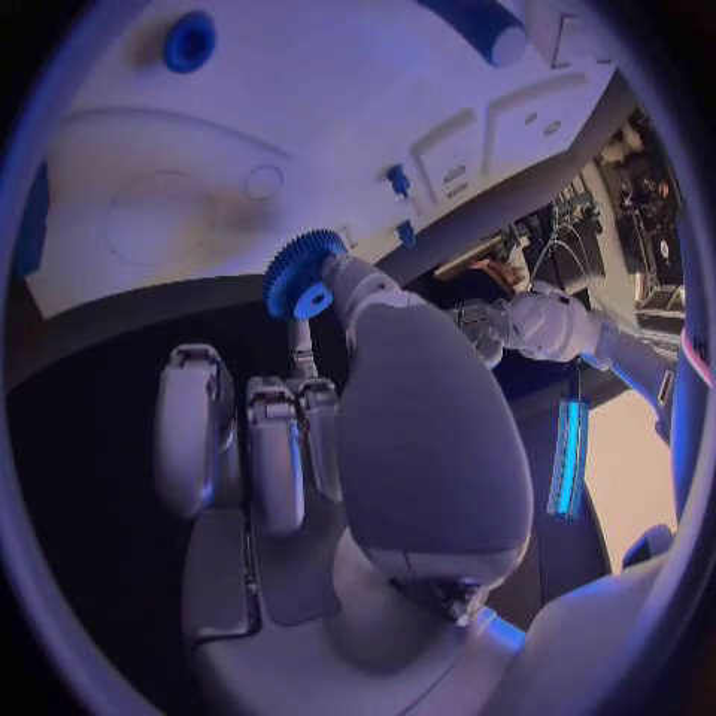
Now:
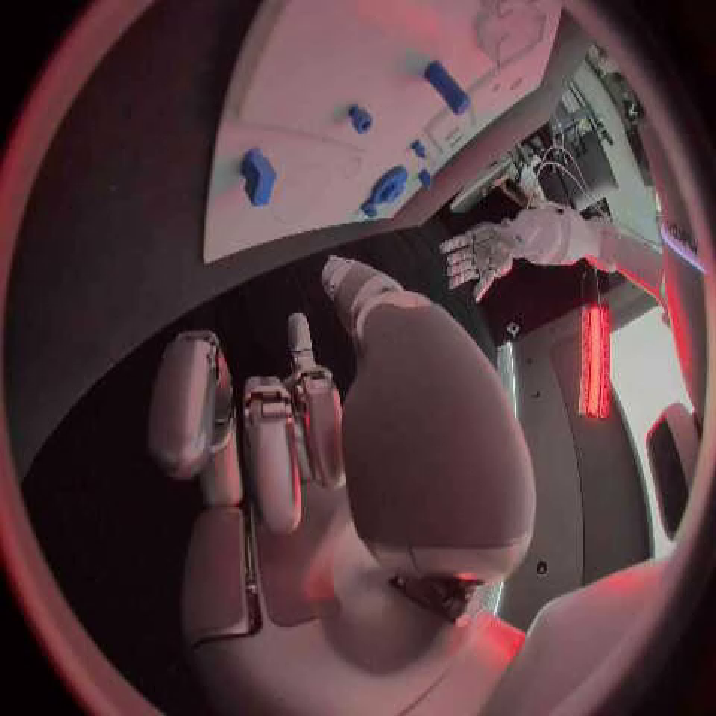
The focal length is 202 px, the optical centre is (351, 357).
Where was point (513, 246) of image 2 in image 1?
[507, 335]
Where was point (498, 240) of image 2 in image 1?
[489, 325]
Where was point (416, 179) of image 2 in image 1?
[396, 233]
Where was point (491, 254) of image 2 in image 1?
[478, 339]
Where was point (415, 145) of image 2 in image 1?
[394, 174]
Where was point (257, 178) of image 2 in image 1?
moved
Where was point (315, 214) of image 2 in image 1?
[220, 250]
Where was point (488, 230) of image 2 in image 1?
[479, 310]
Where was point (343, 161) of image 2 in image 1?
[254, 166]
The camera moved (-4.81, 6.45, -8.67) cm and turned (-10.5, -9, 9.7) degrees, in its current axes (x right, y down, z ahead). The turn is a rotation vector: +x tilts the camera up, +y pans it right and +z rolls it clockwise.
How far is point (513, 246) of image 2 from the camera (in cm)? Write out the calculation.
In image 1: (507, 335)
Lens distortion: too large to triangulate
Depth ≈ 30.8 cm
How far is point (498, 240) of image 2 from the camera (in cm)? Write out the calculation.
In image 1: (489, 325)
Lens distortion: too large to triangulate
Depth ≈ 32.5 cm
